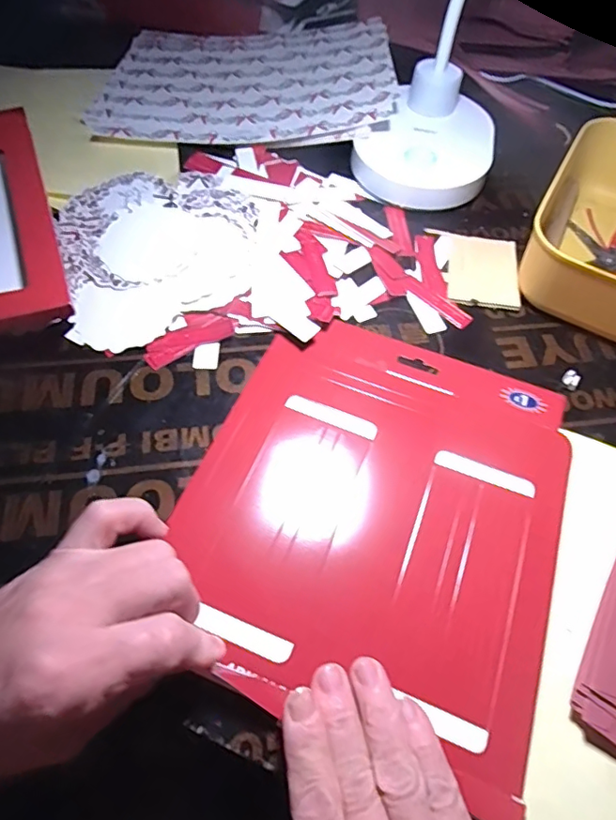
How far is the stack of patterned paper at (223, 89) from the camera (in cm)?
49.8
